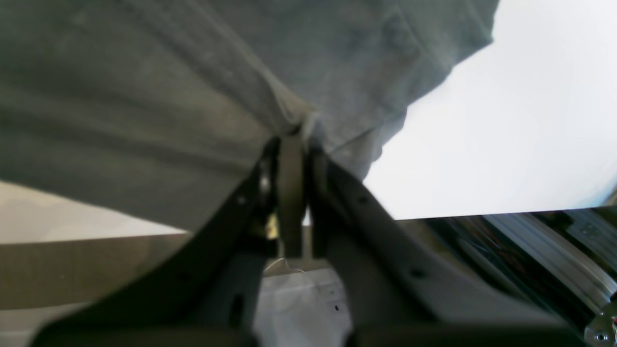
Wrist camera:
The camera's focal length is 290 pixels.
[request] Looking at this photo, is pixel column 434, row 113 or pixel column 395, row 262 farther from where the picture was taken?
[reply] pixel column 434, row 113
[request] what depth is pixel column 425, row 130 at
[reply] around 9.6 in
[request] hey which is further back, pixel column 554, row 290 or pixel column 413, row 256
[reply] pixel column 554, row 290
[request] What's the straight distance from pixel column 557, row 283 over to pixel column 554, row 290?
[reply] around 0.6 in
